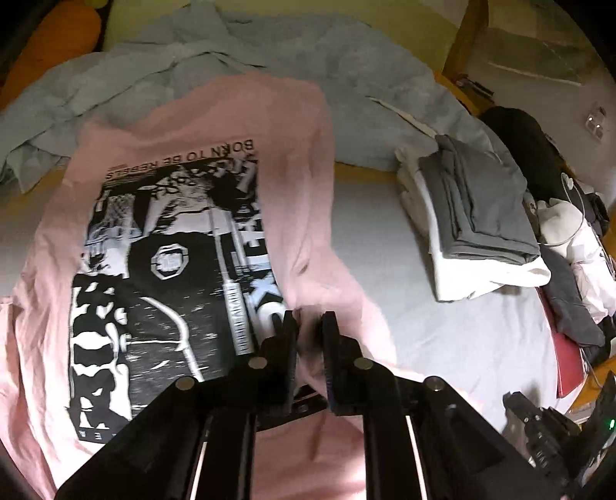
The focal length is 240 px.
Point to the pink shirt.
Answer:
(300, 185)

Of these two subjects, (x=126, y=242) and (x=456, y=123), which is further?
(x=456, y=123)

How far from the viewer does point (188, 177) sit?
272 millimetres

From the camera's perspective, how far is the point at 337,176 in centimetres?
33.5

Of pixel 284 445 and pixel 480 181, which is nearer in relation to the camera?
pixel 284 445

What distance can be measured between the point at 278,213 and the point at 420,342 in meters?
0.20

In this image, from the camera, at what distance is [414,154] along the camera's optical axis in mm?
308

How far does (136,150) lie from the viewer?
25.8 cm

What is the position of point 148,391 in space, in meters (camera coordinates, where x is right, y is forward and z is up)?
(-0.115, 0.123, -0.098)

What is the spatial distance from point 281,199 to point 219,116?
17.5 cm

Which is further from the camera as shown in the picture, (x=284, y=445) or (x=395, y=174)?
(x=395, y=174)

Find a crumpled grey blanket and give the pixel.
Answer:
(270, 50)

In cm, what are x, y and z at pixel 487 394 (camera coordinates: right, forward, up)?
(19.7, 16.8, -15.0)

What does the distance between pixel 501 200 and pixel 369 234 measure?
18.1 cm

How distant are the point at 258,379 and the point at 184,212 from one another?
8.79 inches

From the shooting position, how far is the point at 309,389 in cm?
15.4

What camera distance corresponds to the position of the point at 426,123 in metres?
0.41

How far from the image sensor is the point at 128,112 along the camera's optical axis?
0.868 ft

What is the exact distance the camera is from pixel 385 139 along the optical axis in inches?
13.76
